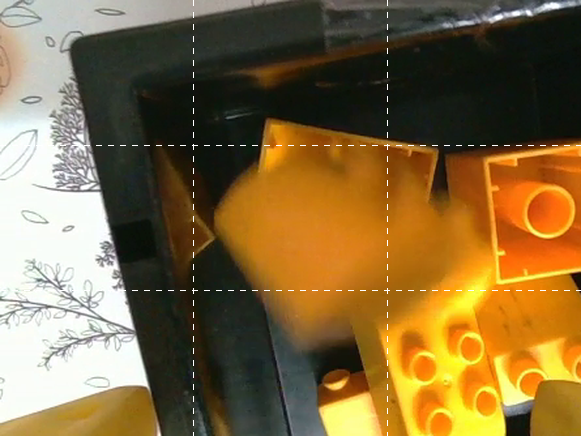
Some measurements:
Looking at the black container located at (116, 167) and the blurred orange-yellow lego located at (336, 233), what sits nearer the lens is the black container.
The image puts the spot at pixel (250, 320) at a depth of 6.7 inches.
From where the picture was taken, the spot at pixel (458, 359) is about 5.6 inches away.
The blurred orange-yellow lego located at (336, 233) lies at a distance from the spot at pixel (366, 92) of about 2.0 inches.
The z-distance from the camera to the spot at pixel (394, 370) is 5.5 inches.
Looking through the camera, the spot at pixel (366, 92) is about 6.1 inches away.
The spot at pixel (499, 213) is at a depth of 5.0 inches.
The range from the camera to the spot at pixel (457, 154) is 5.8 inches.
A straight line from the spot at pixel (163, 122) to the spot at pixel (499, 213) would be 3.3 inches long.
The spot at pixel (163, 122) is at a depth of 4.0 inches.
